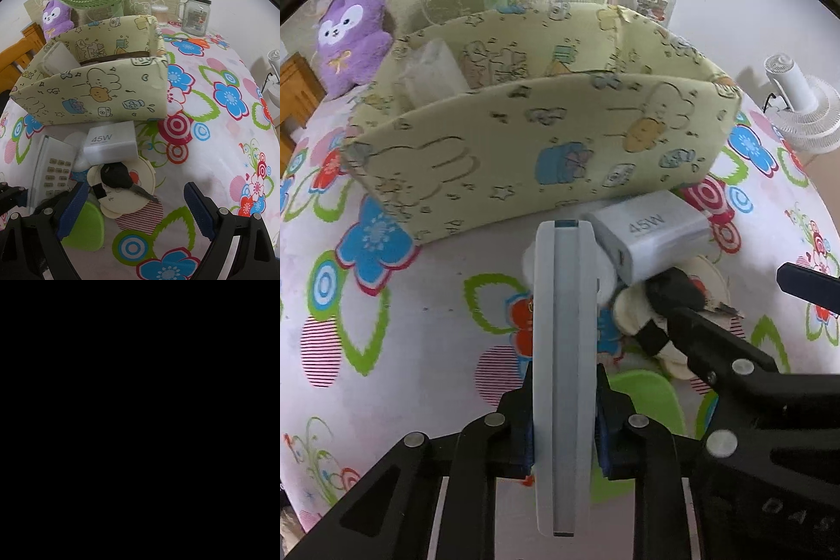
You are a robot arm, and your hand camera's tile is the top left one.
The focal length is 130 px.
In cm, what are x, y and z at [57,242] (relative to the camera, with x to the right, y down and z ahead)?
(-3.9, 4.9, 4.0)

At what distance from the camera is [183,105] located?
19.0cm

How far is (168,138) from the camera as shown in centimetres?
17.2

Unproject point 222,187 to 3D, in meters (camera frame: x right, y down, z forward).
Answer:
(0.111, 0.062, 0.144)

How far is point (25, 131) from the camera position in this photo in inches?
7.64

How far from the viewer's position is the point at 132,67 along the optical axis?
0.094 m

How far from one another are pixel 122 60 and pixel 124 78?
0.058 feet

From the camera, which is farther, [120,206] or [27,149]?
[27,149]

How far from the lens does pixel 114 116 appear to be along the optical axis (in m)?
0.164

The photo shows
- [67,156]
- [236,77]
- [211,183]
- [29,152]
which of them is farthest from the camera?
[236,77]

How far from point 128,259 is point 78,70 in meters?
0.216

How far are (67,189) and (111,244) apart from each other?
0.089 m

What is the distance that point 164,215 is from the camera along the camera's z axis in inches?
5.42

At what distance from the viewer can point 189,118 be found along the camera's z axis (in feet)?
0.593

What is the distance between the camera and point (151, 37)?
144mm

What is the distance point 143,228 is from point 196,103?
191 mm

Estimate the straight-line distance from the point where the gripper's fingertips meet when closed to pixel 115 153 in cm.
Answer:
3.8

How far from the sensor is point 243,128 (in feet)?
0.564

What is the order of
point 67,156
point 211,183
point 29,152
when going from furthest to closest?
1. point 29,152
2. point 211,183
3. point 67,156

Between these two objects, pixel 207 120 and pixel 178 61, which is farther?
pixel 178 61

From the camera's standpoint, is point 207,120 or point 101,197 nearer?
point 101,197

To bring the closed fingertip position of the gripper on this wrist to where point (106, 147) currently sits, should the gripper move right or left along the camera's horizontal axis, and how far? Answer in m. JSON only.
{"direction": "left", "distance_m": 0.031}

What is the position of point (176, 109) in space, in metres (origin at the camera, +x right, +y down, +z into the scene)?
(0.055, -0.046, 0.188)

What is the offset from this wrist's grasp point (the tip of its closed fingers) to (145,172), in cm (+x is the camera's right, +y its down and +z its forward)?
(0.9, -0.6, 2.3)

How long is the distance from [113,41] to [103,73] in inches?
5.97

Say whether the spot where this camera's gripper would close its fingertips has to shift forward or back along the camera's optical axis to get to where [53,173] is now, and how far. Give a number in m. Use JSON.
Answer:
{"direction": "back", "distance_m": 0.018}

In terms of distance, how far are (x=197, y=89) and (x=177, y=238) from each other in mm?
227
